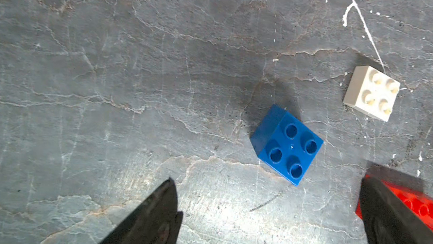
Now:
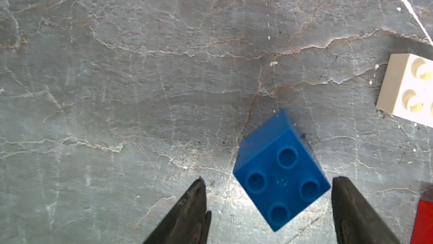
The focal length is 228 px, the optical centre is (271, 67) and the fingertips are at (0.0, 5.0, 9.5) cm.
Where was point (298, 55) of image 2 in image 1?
[294, 56]
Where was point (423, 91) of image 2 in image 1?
[375, 92]
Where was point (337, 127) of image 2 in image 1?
[315, 114]
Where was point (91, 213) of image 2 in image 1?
[105, 165]
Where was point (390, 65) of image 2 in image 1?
[355, 74]
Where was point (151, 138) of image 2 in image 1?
[170, 105]
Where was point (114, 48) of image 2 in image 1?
[151, 27]
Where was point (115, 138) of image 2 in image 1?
[138, 101]
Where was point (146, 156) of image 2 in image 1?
[164, 119]
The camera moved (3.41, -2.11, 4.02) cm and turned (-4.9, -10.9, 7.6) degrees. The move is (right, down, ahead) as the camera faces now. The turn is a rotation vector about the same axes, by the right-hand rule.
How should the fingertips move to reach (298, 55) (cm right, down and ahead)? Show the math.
Same point in image 1: (294, 56)
Lens distortion: small
Without the rotation = (294, 56) rotated by (4.9, 10.9, -7.6) degrees = (336, 29)
Parallax in x = 336 - 298 = 38 px
Pixels from centre = 336 - 271 = 65 px
Depth = (focal length · move right - pixels from centre · move ahead) / parallax = (228 · 3.41 - 65 · 4.02) / 38 = (777.48 - 261.3) / 38 = 516.18 / 38 = 13.6 cm
Right of the camera = (x - centre x) · depth / focal length = (298 - 271) · 13.6 / 228 = 1.6 cm
Down from the camera = (y - centre y) · depth / focal length = (55 - 67) · 13.6 / 228 = -0.7 cm
From the fingertips = (right, down, depth) - fingertips = (1.6, -0.7, 13.6) - (0.0, 5.0, 9.5) = (1.6, -5.7, 4.1) cm
Would the fingertips close on that exact spot? no
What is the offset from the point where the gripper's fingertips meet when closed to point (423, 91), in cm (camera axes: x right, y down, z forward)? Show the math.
Same point in image 1: (375, 92)
Lens distortion: small
Without the rotation = (375, 92) rotated by (4.9, 10.9, -7.6) degrees = (434, 56)
Parallax in y = 56 - 91 = -35 px
Pixels from centre = 56 - 67 = -11 px
Depth = (focal length · move down - pixels from centre · move ahead) / parallax = (228 · (-2.11) - (-11) · 4.02) / (-35) = (-481.08 - (-44.22)) / (-35) = -436.86 / (-35) = 12.5 cm
Right of the camera = (x - centre x) · depth / focal length = (423 - 271) · 12.5 / 228 = 8.3 cm
Down from the camera = (y - centre y) · depth / focal length = (91 - 67) · 12.5 / 228 = 1.3 cm
From the fingertips = (right, down, depth) - fingertips = (8.3, 1.3, 12.5) - (0.0, 5.0, 9.5) = (8.3, -3.7, 3.0) cm
Would the fingertips close on that exact spot? no
